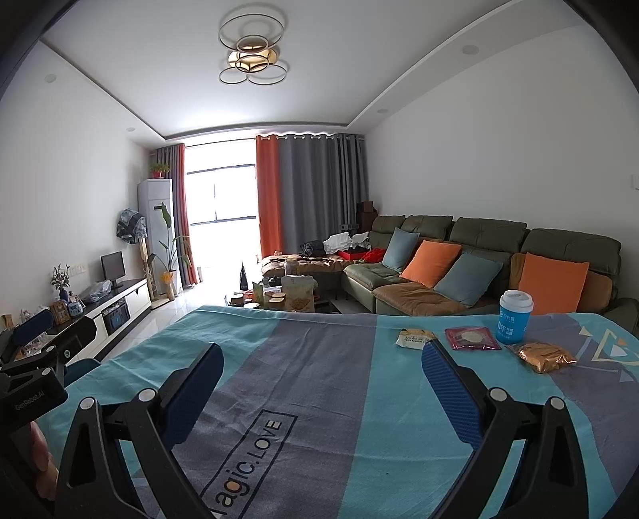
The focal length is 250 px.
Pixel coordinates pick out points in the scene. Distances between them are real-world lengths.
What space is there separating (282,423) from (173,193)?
13.144 ft

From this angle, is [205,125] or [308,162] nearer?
[205,125]

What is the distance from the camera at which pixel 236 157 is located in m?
3.54

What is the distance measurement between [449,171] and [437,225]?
587 mm

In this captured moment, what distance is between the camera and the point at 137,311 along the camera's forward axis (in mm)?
2163

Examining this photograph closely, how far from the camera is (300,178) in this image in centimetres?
372.7

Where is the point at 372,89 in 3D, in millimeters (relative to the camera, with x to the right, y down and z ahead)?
(596, -2180, 2200)

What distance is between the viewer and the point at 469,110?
1532 millimetres

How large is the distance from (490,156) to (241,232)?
11.927ft

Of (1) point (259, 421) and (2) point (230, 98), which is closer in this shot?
(1) point (259, 421)

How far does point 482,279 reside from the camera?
4.458 ft

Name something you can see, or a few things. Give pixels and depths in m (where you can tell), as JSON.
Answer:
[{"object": "cluttered coffee table", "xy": [288, 298], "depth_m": 1.236}, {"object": "pale yellow wrapper", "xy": [413, 337], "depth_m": 0.343}, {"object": "white lid", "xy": [516, 301], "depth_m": 0.289}, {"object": "red wrapper", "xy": [472, 338], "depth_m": 0.331}, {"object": "gold crumpled wrapper", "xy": [544, 356]}]

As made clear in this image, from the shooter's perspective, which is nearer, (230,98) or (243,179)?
(230,98)

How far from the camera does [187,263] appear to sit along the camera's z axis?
3449 millimetres

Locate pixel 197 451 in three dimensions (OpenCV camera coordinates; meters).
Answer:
(-0.112, 0.158, 0.160)

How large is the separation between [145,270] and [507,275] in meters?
3.84

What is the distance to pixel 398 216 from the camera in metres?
2.83

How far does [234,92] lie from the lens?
80.17 inches
